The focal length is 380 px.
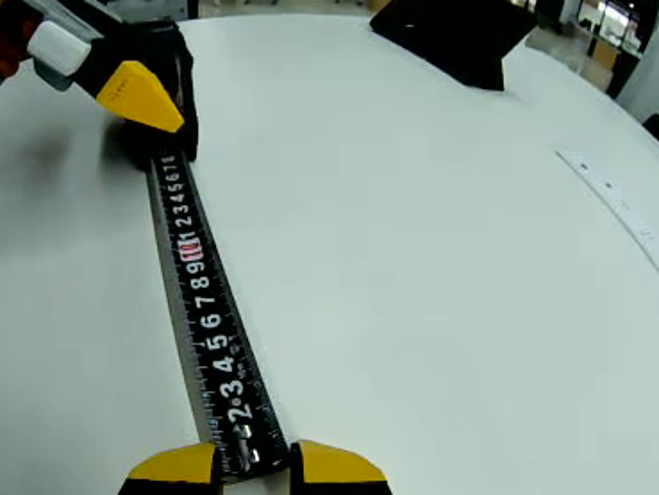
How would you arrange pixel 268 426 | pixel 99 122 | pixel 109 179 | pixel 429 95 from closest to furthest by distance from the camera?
pixel 268 426, pixel 109 179, pixel 99 122, pixel 429 95

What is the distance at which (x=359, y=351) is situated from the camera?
0.16 metres

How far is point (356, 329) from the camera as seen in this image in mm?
167

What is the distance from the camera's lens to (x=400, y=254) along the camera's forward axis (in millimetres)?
203

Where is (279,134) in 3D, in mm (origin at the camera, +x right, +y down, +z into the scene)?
(-34, -81, 263)

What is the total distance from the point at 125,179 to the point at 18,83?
0.980 ft

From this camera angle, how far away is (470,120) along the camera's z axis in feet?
1.12

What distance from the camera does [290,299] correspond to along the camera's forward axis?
172 millimetres

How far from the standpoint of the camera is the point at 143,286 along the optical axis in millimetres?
161

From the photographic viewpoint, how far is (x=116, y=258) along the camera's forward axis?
168 millimetres

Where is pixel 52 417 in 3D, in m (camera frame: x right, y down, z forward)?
(-0.107, 0.069, 0.110)

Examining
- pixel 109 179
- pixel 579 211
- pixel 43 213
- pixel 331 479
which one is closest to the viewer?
pixel 331 479

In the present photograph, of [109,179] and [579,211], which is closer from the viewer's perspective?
[109,179]

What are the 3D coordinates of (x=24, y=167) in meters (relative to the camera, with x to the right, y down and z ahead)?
(-0.217, -0.062, 0.204)

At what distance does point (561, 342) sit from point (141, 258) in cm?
23.3

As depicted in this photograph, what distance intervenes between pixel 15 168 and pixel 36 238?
91mm

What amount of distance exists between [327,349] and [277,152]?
0.14 metres

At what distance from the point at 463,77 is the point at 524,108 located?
0.09 meters

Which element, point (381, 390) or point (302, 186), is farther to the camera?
point (302, 186)

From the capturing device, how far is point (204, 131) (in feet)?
0.84

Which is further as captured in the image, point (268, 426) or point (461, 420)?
point (461, 420)

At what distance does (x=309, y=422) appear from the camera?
0.445 feet

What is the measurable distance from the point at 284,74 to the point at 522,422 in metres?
0.34
